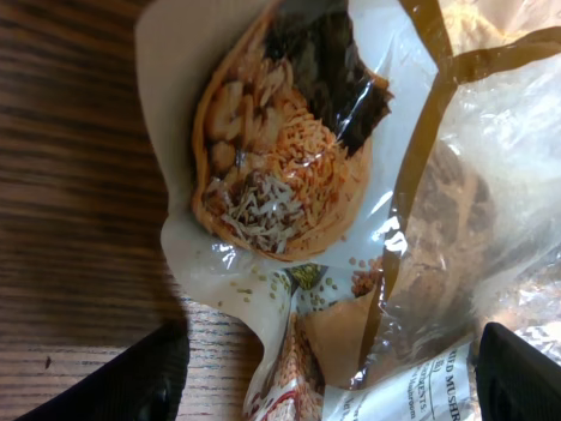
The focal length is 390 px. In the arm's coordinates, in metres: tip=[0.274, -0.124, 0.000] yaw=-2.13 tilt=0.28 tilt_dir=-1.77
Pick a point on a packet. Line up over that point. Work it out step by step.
Packet: pixel (523, 79)
Going straight down, the gripper lands at: (322, 345)
Offset right in the image ≈ 0.046 m
Offset up in the image ≈ 0.063 m
Image right, in the arm's axes = (cos(yaw), sin(yaw)) = (cos(-2.13), sin(-2.13)) = (-0.531, -0.848)
Image up, in the arm's axes = (-sin(yaw), cos(yaw)) = (0.848, -0.531)
Move = offset right × image right + offset up × image up = 0.046 × (-0.531, -0.848) + 0.063 × (0.848, -0.531) = (0.029, -0.072) m
Target = tip + move = (0.274, -0.124) + (0.029, -0.072) = (0.303, -0.196) m
Distance to move = √(0.029² + (-0.072)²) = 0.078 m
Lined up already (within 0.02 m)? 0.078 ≥ 0.02, so no
